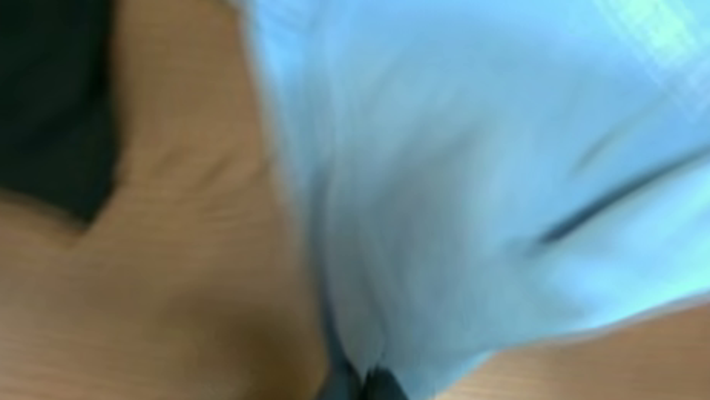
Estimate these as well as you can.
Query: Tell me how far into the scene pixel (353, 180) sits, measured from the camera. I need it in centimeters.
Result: 33.9 cm
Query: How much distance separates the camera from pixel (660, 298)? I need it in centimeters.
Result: 32.9 cm
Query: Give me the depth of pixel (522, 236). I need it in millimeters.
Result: 331 mm
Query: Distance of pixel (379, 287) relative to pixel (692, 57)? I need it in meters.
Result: 0.255 m
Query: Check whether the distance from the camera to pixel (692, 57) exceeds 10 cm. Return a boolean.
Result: True
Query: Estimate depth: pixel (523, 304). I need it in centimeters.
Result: 33.4 cm
